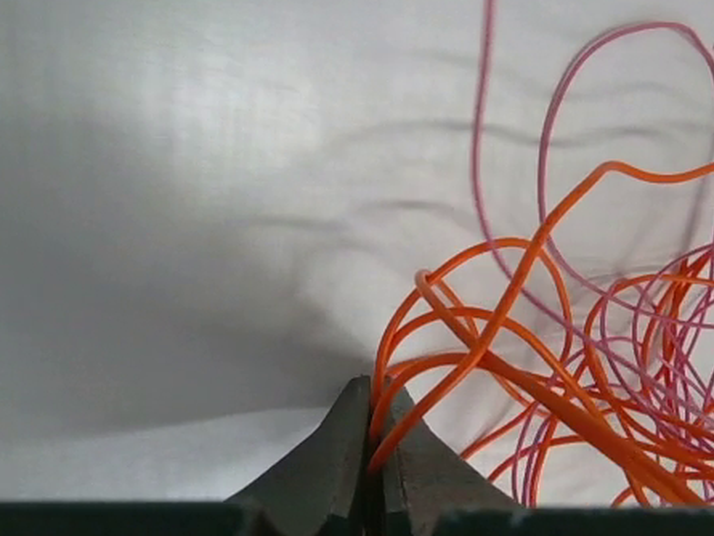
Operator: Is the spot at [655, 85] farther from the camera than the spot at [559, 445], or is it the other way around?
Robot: the spot at [559, 445]
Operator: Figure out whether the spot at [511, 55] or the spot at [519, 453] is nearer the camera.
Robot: the spot at [511, 55]
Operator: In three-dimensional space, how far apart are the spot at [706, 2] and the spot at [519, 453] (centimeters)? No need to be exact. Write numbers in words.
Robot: thirteen centimetres
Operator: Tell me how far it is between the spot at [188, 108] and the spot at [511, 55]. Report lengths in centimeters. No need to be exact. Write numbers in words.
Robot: seven centimetres
